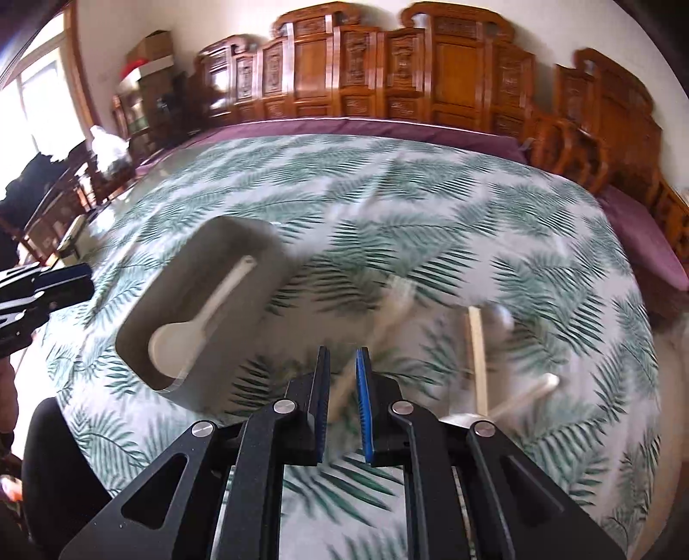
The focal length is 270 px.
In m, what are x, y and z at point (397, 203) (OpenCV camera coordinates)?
(0.080, -0.130, 0.372)

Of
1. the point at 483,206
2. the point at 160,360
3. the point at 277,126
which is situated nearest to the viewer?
the point at 160,360

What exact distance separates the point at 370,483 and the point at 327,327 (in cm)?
14.8

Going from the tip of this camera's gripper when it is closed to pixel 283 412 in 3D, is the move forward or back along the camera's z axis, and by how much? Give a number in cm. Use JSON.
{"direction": "back", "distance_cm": 5.4}

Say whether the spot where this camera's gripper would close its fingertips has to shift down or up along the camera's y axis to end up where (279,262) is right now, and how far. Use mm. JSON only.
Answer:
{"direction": "up", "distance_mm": 66}

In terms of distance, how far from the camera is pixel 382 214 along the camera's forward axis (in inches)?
14.01

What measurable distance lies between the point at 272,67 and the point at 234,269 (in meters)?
1.451

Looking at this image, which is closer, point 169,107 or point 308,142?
point 308,142

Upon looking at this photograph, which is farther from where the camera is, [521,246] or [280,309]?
[521,246]

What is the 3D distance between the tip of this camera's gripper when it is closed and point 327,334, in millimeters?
120

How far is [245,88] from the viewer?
3.854 feet

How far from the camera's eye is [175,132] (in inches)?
50.24

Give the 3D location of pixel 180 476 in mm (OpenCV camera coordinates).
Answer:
(-45, 51, 49)

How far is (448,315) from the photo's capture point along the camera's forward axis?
247 mm

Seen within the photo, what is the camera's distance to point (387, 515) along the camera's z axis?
0.466 feet

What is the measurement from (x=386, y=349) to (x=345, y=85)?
1.302 metres

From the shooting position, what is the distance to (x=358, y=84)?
98.1 cm

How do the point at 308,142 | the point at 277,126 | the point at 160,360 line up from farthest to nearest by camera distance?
the point at 277,126
the point at 308,142
the point at 160,360

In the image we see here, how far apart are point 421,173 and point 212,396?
18.00 inches

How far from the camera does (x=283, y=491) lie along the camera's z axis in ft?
0.523

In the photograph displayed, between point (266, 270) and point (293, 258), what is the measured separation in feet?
0.223

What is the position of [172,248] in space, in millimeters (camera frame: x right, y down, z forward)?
(-279, -69, 366)

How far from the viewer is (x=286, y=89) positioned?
3.645 feet

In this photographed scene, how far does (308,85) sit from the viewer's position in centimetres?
106.0

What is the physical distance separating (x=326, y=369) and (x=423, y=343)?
15.0 cm

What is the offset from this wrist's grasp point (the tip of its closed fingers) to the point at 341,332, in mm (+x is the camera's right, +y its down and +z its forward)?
(-2, 2, 119)
